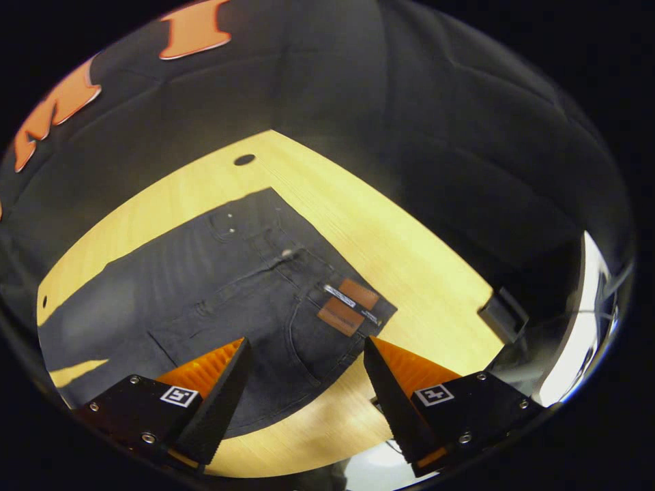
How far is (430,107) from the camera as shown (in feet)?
1.588

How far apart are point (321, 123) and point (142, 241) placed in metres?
0.628

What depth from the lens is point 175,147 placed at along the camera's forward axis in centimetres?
40.6

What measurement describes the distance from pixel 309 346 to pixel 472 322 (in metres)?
0.204

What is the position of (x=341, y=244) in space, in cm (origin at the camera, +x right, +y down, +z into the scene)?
(1.9, -0.2, 29.9)

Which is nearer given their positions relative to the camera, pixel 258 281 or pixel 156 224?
pixel 258 281

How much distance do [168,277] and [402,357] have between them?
0.303 meters

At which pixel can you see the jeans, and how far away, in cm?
(248,286), 23.5 cm

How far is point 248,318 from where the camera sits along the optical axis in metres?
0.210

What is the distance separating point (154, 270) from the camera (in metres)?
0.255

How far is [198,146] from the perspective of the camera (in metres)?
0.454

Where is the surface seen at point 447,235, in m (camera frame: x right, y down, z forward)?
(0.477, -0.047, 0.770)

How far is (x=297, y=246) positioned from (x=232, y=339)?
0.151m

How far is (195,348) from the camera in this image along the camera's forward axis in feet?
0.596

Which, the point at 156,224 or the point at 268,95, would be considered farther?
the point at 268,95

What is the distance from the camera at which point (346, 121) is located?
61.2cm

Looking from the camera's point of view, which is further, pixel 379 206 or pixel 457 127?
pixel 457 127

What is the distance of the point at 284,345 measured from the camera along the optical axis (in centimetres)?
19.1
